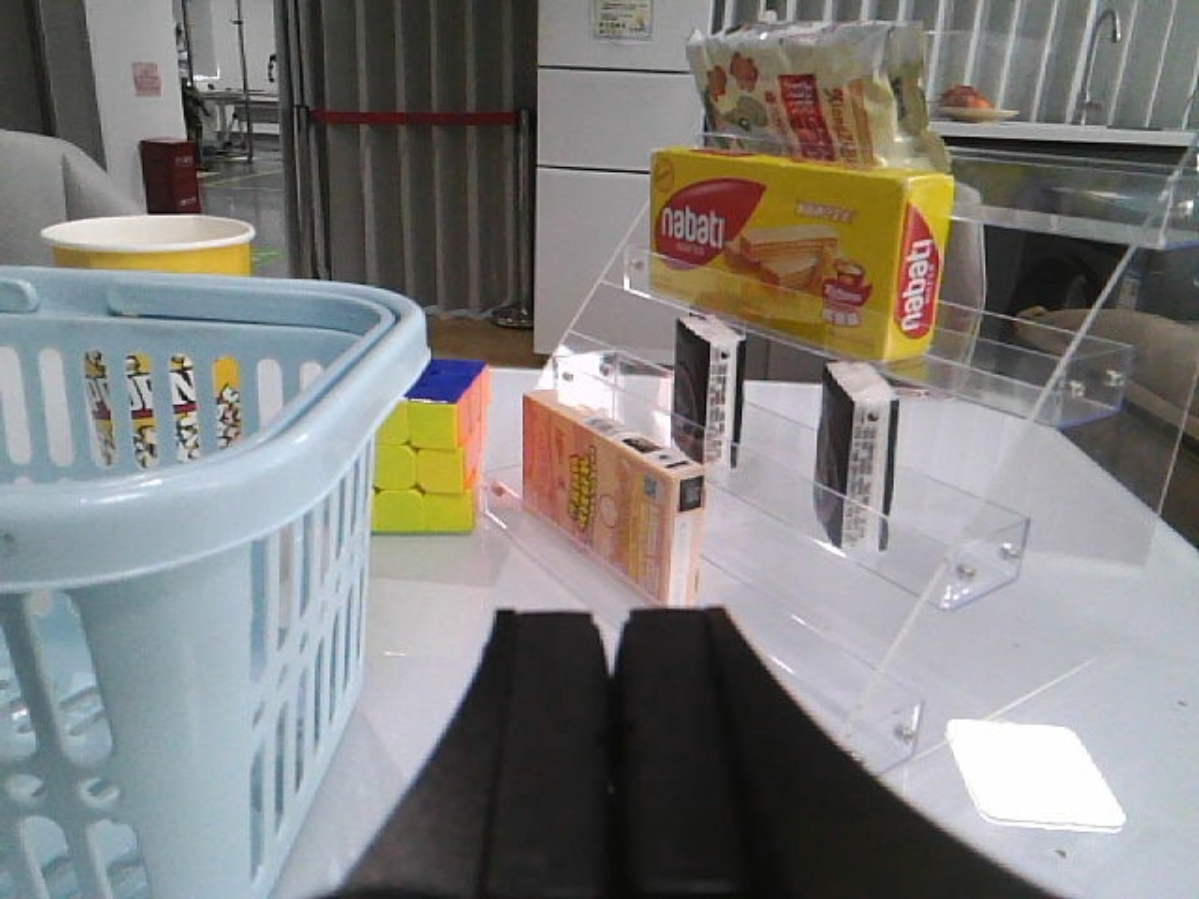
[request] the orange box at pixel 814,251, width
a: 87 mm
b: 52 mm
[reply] a
